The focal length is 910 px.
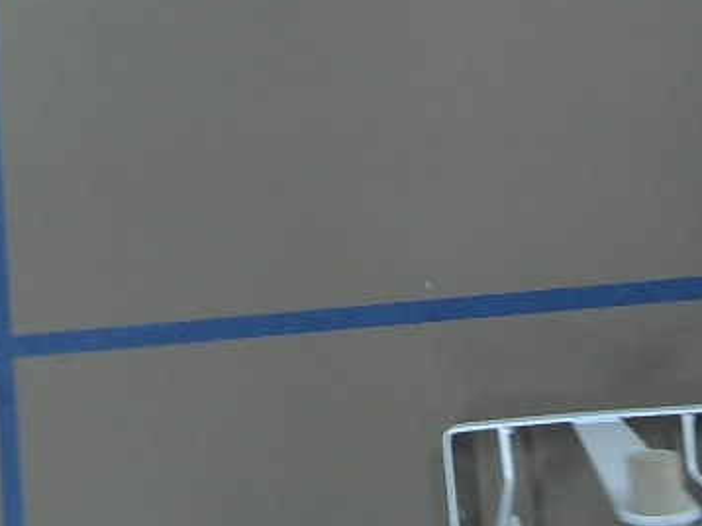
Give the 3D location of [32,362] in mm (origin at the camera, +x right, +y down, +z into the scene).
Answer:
(-153, 47, 465)

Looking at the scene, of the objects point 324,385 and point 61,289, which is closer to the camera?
point 324,385

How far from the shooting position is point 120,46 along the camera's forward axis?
46.0cm

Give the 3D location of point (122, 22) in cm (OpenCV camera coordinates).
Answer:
(-11.2, -11.9, 46.0)

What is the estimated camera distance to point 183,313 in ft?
1.48

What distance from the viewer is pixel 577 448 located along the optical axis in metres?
0.41

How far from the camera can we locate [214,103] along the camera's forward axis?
1.473ft

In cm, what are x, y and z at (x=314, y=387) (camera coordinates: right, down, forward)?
(-1.6, 5.8, 43.5)

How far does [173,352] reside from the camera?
450 millimetres

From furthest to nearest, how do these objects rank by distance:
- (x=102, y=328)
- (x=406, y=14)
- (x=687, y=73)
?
(x=102, y=328)
(x=406, y=14)
(x=687, y=73)

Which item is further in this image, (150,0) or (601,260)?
(150,0)

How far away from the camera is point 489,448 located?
41.6cm

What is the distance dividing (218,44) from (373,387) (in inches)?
7.17

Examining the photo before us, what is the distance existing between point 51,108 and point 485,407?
25.7 cm

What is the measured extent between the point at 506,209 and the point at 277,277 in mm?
114

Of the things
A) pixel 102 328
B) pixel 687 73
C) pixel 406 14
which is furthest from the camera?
pixel 102 328

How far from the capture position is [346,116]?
1.428ft

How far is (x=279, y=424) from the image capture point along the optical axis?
438mm

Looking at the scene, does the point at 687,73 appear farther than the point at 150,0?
No

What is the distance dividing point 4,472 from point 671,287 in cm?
32.9

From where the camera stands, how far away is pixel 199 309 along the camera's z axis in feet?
1.47

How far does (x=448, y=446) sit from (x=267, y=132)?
171mm

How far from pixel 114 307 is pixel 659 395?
261 millimetres
